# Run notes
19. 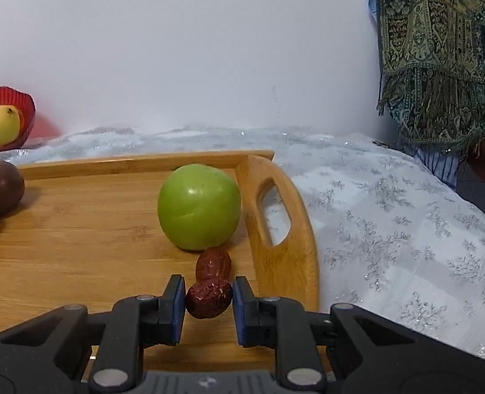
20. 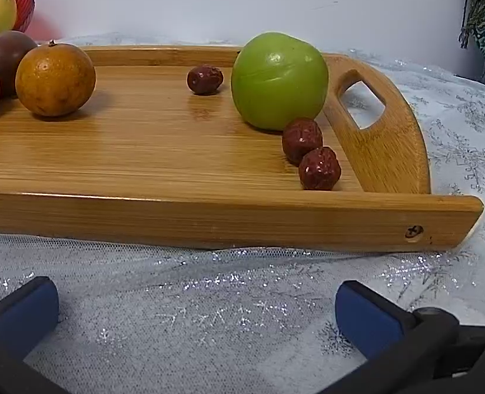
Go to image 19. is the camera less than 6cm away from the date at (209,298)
Nope
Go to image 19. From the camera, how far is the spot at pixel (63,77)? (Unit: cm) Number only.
59.4
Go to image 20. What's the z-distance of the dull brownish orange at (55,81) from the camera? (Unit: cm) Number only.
24.5
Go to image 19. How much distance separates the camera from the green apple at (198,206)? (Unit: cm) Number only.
20.8
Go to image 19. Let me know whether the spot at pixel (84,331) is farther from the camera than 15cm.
Nope
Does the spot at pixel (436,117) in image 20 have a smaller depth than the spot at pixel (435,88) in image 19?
Yep
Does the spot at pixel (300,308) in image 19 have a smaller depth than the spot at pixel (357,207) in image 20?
Yep
